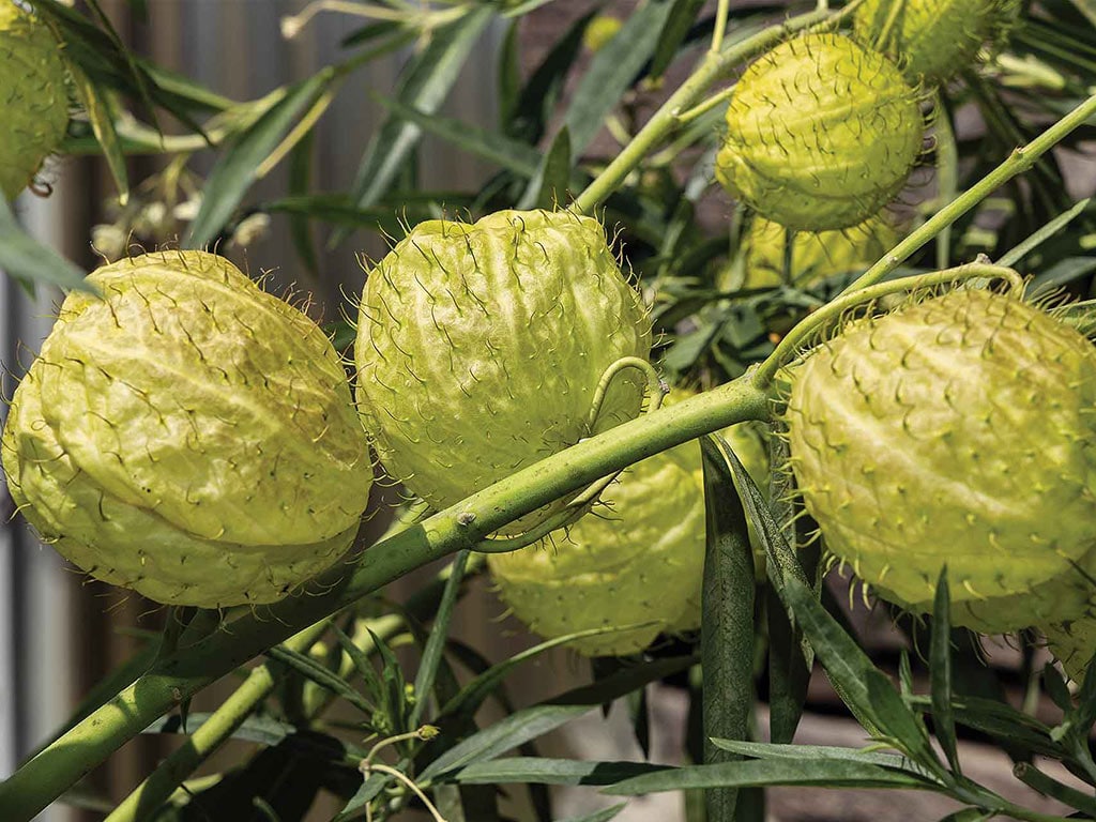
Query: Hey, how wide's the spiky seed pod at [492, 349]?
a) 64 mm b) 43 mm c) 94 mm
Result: a) 64 mm
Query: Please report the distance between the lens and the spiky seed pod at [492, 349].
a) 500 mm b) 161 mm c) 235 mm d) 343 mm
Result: d) 343 mm
